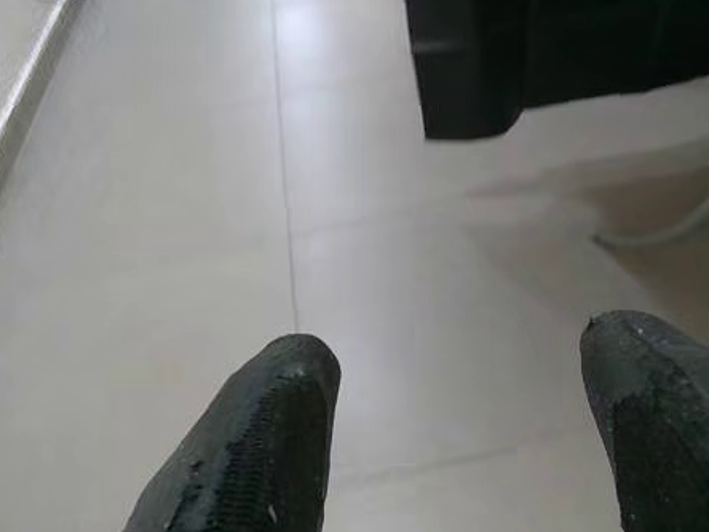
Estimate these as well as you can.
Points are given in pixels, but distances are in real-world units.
Pixel (449, 347) and pixel (478, 369) are 56 millimeters apart.
Comparing pixel (462, 414) and pixel (583, 251), the more distant object is pixel (583, 251).
The straight-line distance between pixel (457, 443) and pixel (45, 454) is 561 millimeters.
